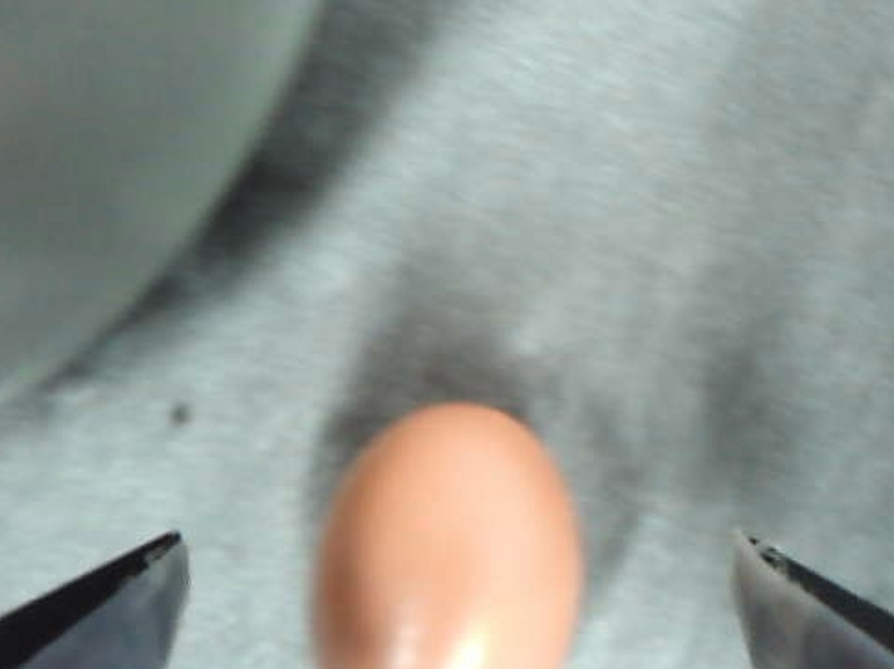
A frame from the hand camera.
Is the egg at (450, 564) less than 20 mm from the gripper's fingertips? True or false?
true
